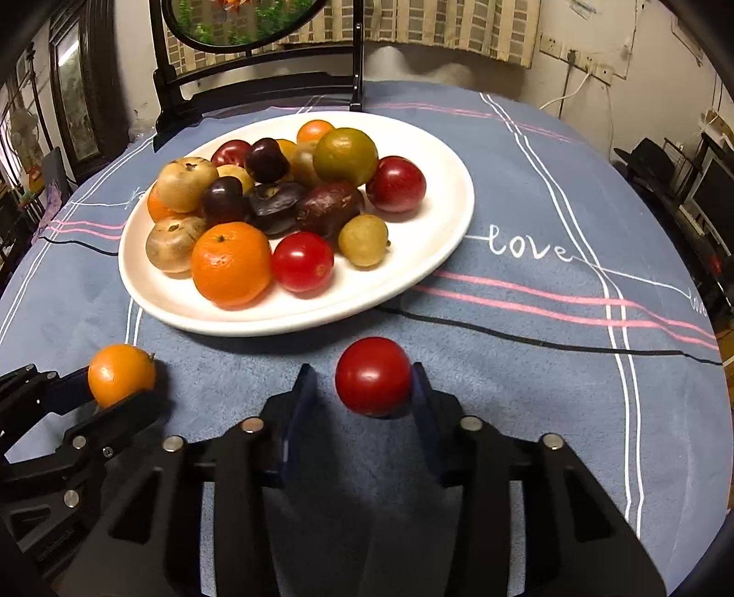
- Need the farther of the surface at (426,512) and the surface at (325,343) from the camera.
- The surface at (325,343)
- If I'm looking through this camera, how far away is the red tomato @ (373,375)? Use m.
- ~0.101 m
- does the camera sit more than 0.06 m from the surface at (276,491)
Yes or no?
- Yes
